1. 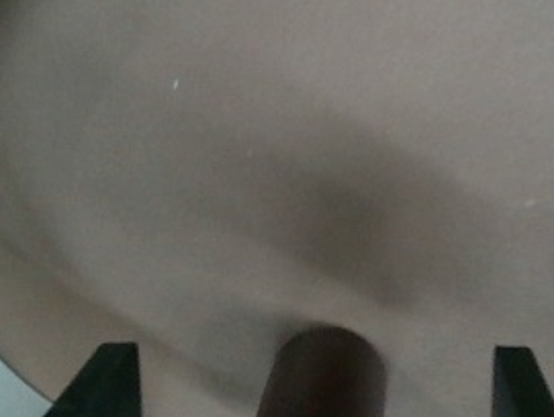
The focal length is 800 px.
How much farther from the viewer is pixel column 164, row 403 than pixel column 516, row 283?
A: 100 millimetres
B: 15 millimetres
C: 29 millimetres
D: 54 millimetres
C
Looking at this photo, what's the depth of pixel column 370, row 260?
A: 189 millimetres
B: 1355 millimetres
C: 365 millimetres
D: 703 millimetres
A
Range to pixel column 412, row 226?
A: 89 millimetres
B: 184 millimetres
B
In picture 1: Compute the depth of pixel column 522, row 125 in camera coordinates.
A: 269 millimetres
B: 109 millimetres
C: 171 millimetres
C
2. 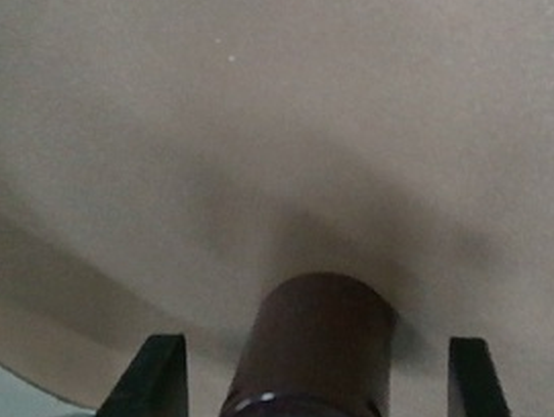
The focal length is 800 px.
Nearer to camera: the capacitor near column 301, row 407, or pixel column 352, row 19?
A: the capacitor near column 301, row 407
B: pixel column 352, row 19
A
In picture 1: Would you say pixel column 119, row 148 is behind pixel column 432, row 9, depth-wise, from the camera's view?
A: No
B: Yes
B
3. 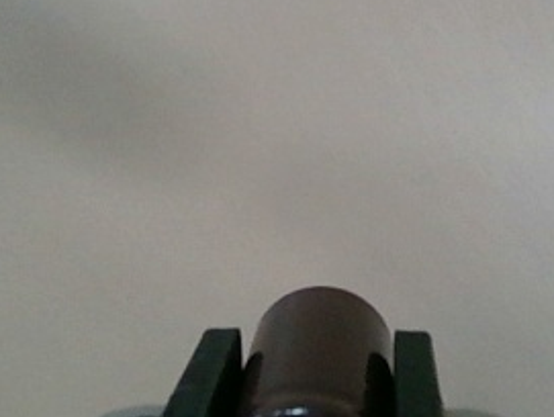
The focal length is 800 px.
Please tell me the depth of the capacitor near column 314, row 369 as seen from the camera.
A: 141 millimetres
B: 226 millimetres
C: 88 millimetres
A
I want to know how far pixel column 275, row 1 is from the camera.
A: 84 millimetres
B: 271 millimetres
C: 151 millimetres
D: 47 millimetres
B
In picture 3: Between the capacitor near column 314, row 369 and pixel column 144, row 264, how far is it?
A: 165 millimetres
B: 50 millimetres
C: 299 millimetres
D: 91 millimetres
A
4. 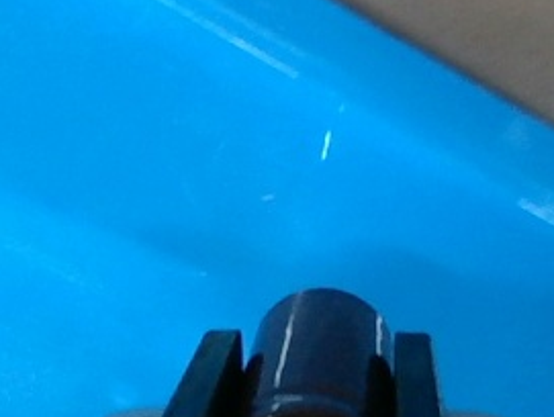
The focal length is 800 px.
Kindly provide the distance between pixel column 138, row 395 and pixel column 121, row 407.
7 millimetres
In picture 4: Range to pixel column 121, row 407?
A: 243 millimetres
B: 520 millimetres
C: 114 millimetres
A
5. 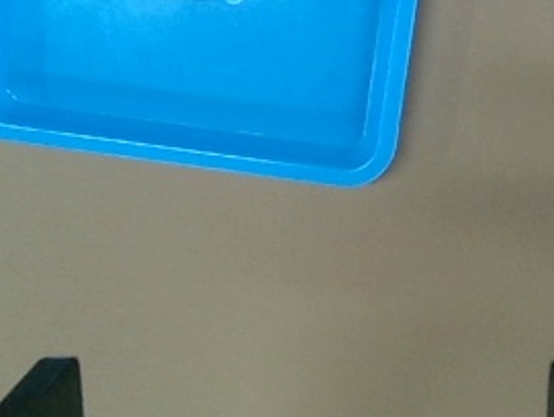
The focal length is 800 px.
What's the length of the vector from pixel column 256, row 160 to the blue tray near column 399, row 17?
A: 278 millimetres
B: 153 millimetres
B
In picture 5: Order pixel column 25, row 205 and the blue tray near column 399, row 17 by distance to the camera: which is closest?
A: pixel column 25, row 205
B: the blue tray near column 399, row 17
B
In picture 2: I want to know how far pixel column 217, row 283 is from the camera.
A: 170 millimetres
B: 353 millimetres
A
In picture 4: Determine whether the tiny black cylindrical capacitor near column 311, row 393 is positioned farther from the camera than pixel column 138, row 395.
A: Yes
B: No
B
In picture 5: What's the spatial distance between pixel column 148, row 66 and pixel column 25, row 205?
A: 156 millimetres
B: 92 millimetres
A
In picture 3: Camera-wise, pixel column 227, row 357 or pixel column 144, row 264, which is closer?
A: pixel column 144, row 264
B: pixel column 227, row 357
B
